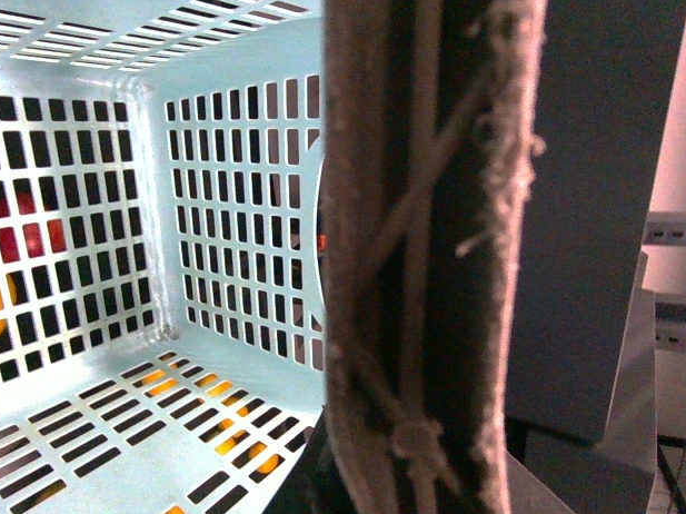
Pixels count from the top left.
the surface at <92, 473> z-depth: 248 mm
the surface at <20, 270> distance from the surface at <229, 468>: 182 mm
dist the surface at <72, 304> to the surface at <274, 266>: 148 mm
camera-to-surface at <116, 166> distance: 316 mm
